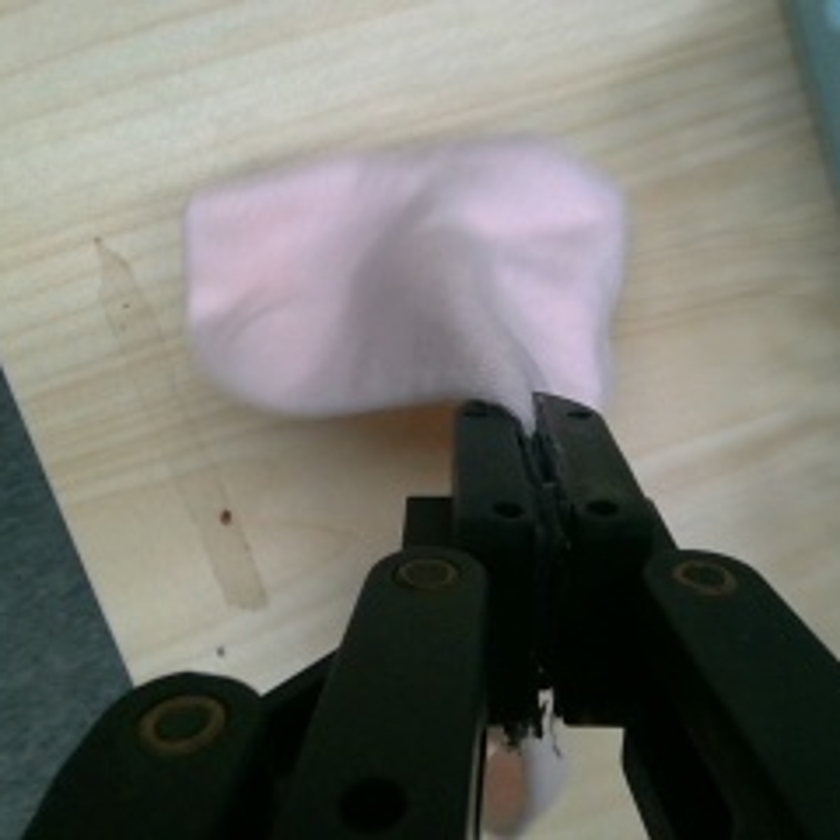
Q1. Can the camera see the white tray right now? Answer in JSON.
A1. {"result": false}

Q2. What does the pink sock at (404, 299) measure lengthwise? Measure in inches. Answer in JSON.
A2. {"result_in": 3.7}

